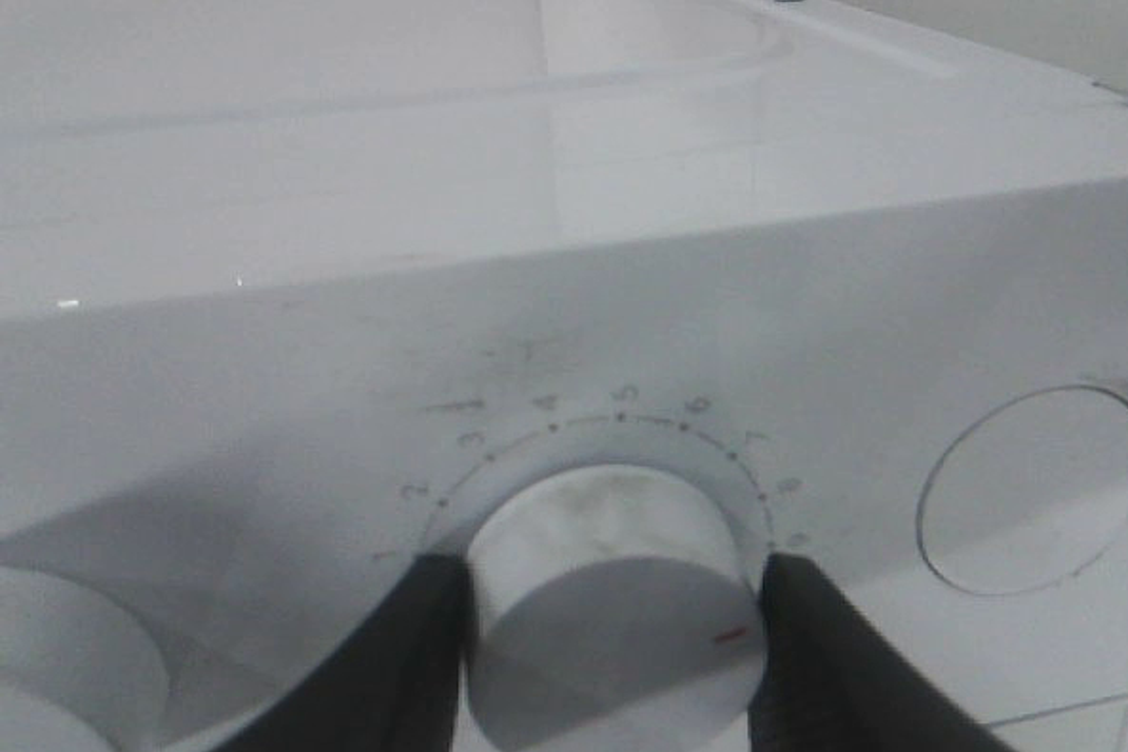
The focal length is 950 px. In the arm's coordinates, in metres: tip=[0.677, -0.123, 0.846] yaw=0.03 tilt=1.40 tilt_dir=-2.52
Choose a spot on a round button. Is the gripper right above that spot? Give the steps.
Round button: pixel (1037, 490)
Spot straight below the gripper: (610, 636)
Offset right in the picture: about -0.009 m (measured in the arm's xy plane; from this camera angle, the point appears right of the landing spot)
Offset up in the picture: about 0.001 m
Picture right, in the arm's axes = (cos(yaw), sin(yaw)) = (cos(0.03), sin(0.03)) = (1.000, 0.030)
Picture up, in the arm's axes = (-sin(yaw), cos(yaw)) = (-0.030, 1.000)
Move = offset right * picture right + offset up * picture up = -0.009 * (1.000, 0.030) + 0.001 * (-0.030, 1.000) = (-0.009, 0.001) m
New position = tip + move = (0.677, -0.123) + (-0.009, 0.001) = (0.668, -0.122) m
Distance to move = sqrt((-0.009)^2 + 0.001^2) = 0.009 m
Lined up (within 0.02 m)? 0.009 < 0.02, so yes
